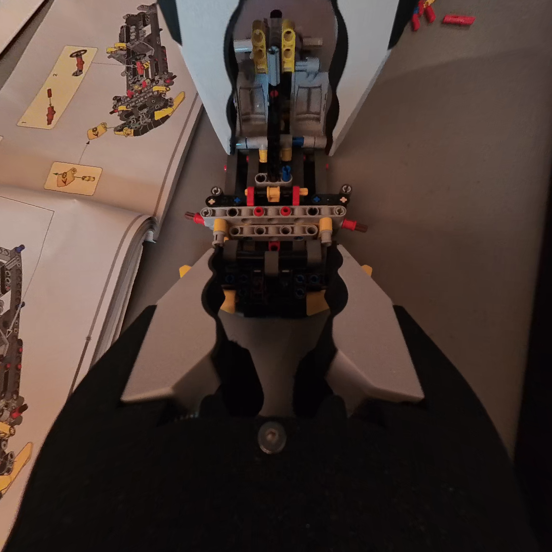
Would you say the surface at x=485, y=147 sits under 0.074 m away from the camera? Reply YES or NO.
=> NO
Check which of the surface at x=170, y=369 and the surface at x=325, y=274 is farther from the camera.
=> the surface at x=325, y=274
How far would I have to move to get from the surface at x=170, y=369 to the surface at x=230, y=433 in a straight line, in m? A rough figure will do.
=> approximately 0.03 m
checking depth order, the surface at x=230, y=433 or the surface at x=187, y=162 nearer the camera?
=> the surface at x=230, y=433
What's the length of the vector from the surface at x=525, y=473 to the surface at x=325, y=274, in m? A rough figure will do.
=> approximately 0.14 m
